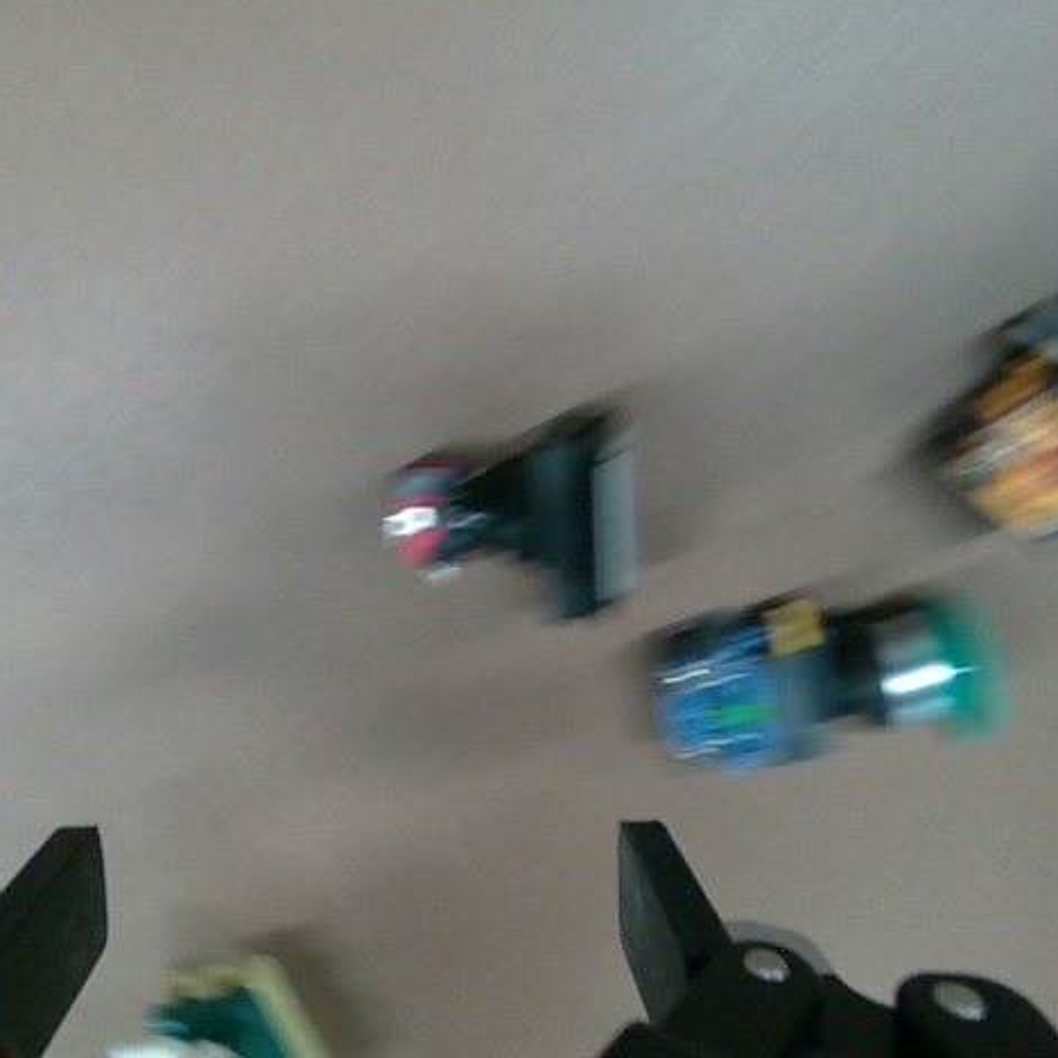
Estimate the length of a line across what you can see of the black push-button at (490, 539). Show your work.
Real size ≈ 6.4 cm
Edge pixels: (411, 564), (634, 496)
Size in the image = √((634 - 411)² + (564 - 496)²) = 233 px
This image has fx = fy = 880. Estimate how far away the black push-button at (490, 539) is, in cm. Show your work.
Depth = focal length × real size / size in the image = 880 × 6.4 / 233 = 24.2 cm
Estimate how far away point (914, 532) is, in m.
0.234
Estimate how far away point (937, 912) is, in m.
0.273
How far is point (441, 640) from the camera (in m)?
0.271
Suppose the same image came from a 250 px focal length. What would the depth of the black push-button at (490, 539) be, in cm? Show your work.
Depth = focal length × real size / size in the image = 250 × 6.4 / 233 = 6.9 cm
